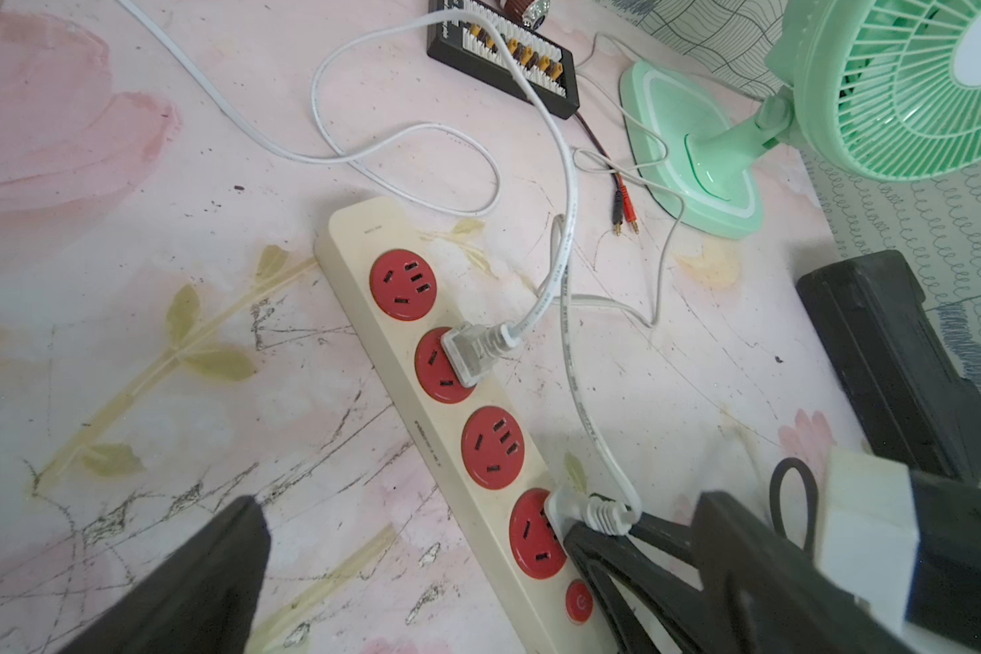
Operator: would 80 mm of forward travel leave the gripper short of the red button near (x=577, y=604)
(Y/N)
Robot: N.
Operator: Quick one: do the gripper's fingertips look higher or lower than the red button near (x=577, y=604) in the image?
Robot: Higher.
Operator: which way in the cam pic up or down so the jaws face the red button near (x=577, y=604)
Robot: Down.
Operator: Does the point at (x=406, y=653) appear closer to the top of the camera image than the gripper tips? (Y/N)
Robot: N.
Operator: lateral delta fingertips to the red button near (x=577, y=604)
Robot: 47 mm right.
